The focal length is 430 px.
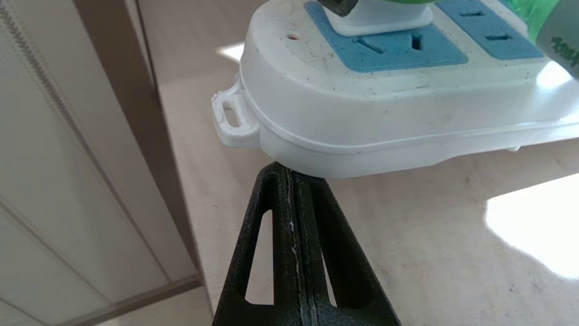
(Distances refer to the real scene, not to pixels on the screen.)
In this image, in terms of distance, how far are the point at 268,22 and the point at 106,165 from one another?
0.429m

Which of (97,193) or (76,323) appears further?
(76,323)

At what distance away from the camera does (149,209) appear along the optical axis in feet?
2.000

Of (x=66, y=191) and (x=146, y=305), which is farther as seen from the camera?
(x=146, y=305)

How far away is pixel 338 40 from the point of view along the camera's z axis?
131 millimetres

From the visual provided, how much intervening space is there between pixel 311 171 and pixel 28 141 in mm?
412

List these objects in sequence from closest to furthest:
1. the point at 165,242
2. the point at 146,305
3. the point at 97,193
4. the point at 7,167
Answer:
the point at 7,167
the point at 97,193
the point at 165,242
the point at 146,305

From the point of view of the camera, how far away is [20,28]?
13.68 inches

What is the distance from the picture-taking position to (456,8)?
147 millimetres

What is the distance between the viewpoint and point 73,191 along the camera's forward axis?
0.518 metres

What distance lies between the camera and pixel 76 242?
23.48 inches

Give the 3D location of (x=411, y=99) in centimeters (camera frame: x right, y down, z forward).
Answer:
(3.1, -1.6, 11.8)

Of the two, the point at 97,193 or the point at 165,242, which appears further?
the point at 165,242

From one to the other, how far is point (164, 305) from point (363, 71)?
84.9 cm

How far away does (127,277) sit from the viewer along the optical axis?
0.739 meters

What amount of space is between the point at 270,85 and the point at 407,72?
0.123 ft

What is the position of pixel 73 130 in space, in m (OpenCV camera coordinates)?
(-0.230, -0.035, 0.448)

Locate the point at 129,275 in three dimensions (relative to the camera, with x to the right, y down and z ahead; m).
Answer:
(-0.281, 0.197, 0.733)

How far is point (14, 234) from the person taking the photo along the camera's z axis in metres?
0.532

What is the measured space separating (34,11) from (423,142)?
34.4cm

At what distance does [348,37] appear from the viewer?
0.433 ft

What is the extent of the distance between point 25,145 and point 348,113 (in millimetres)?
432

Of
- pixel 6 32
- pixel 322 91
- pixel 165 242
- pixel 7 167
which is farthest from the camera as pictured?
pixel 165 242
